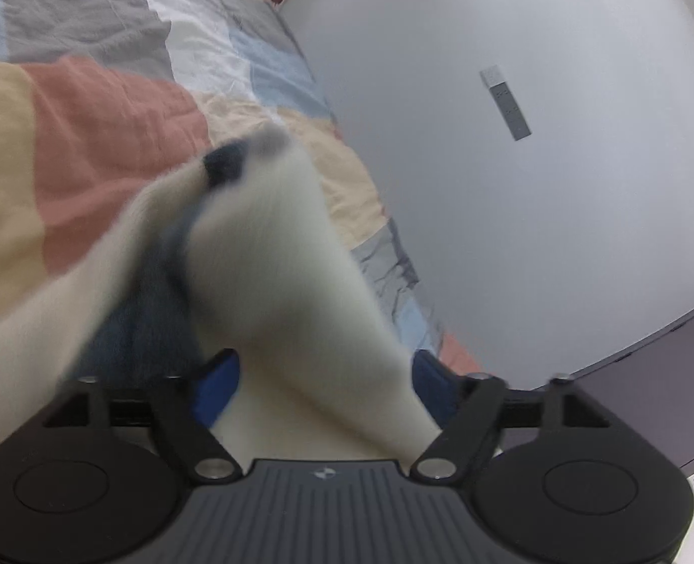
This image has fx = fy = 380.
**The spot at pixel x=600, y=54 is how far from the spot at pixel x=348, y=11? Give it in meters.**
1.23

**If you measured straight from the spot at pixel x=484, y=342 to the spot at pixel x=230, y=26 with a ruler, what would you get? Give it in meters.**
1.78

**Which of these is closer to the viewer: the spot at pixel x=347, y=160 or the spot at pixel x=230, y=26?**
spot at pixel x=230, y=26

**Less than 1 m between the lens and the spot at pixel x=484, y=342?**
No

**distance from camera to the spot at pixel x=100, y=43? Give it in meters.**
0.20

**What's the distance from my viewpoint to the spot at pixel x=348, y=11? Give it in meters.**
1.43

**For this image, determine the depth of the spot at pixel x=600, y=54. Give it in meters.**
1.23

